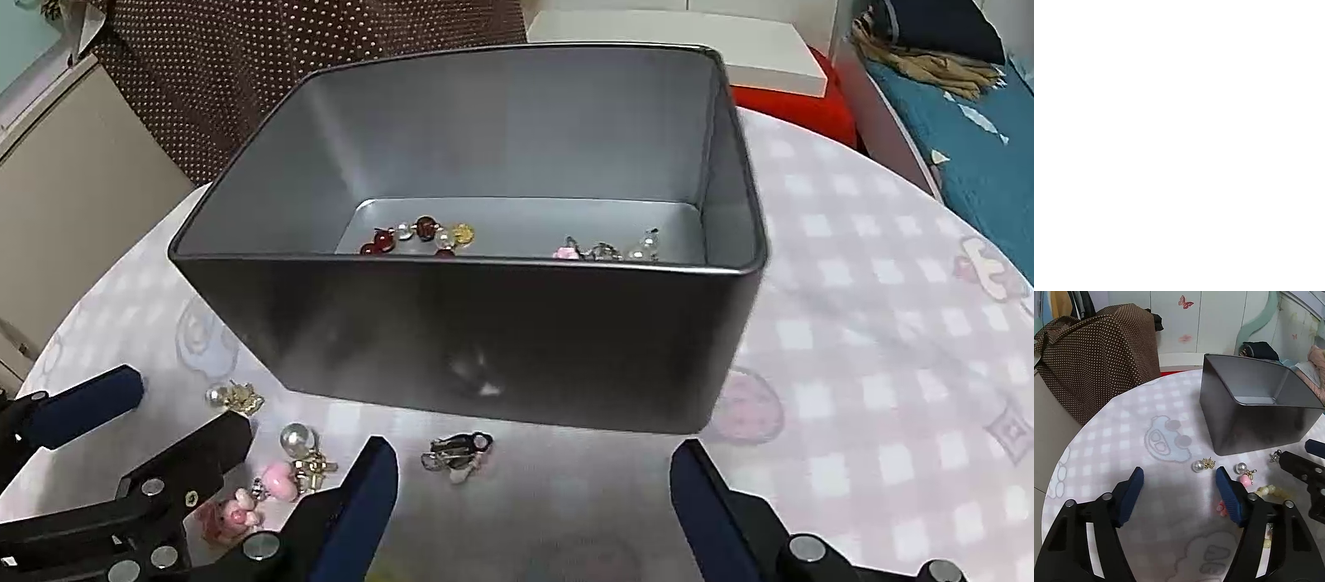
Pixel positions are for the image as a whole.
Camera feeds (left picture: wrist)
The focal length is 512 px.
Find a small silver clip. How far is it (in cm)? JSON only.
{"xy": [458, 452], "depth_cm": 13.9}
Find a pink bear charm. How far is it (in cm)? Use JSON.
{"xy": [228, 516], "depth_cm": 13.1}
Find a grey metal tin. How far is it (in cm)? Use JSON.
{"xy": [501, 349], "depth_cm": 11.3}
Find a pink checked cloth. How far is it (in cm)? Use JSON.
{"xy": [906, 441], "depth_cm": 12.2}
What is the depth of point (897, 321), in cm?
14.6
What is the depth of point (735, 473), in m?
0.127
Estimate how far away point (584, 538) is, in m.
0.123
